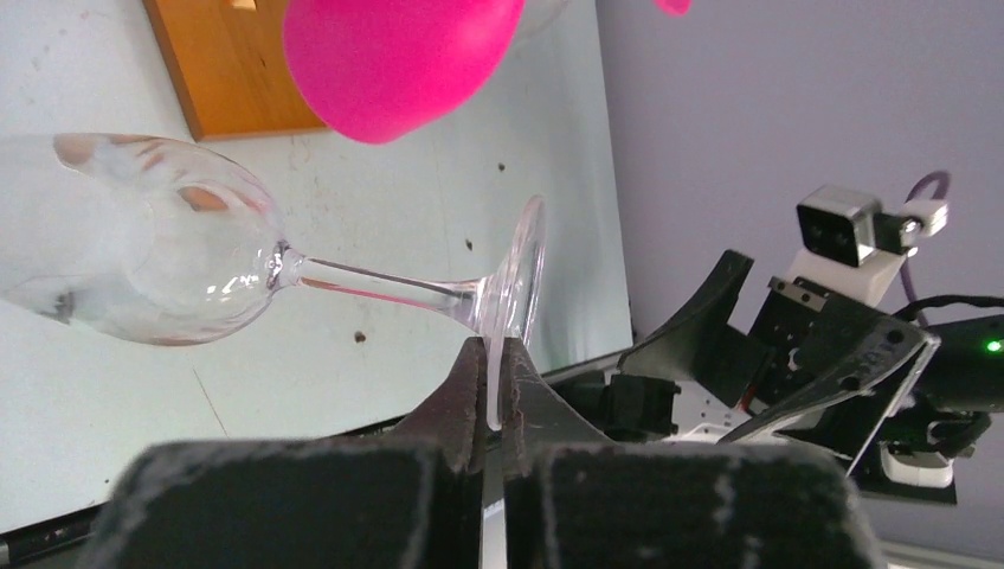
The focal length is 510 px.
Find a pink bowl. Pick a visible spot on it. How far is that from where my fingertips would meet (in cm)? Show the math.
Where the fingertips would meet: at (497, 346), depth ≈ 14.9 cm
Pink bowl: at (392, 59), depth ≈ 21.1 cm
Ahead = object depth − fingertip depth = 21.1 − 14.9 = 6.2 cm
Right of the fingertips ≈ -4.5 cm
Down from the fingertips ≈ -11.2 cm
Distance = √(ahead² + right² + down²) = √(6.2² + (-4.5)² + (-11.2)²) = 13.6 cm
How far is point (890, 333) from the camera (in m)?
0.272
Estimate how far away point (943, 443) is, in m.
0.358
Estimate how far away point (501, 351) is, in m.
0.128
